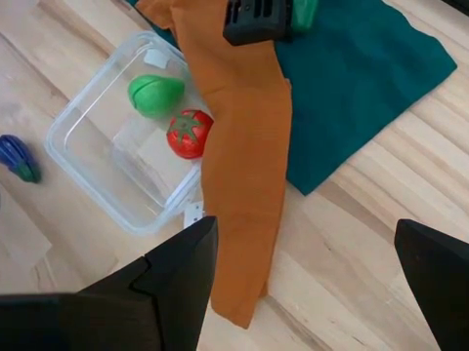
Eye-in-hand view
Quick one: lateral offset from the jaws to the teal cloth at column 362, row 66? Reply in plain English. Measured sideways from the fingers, the position of the teal cloth at column 362, row 66 is 9.1 cm to the right.
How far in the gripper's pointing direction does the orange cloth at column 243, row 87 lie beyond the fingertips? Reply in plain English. Looking down the gripper's axis, the fingertips are behind the orange cloth at column 243, row 87 by 21.5 cm.
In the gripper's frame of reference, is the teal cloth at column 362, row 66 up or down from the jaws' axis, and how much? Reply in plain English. In the wrist view, the vertical jog that puts the tool tip in line with the teal cloth at column 362, row 66 is 4.9 cm up.
